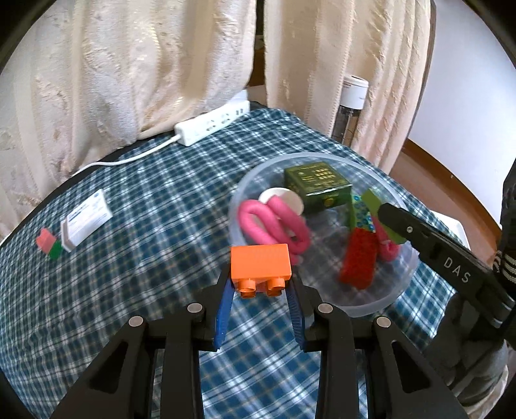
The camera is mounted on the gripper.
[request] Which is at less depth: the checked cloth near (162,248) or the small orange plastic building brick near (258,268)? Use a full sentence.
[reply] When the checked cloth near (162,248) and the small orange plastic building brick near (258,268) are compared by distance to the camera, the closer is the small orange plastic building brick.
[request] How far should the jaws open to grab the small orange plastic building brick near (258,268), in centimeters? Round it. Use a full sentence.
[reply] Side to side, the width of the small orange plastic building brick near (258,268) is about 3 cm.
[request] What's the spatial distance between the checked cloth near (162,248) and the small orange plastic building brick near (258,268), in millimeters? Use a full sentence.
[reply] From the checked cloth near (162,248) to the small orange plastic building brick near (258,268) it is 156 mm.
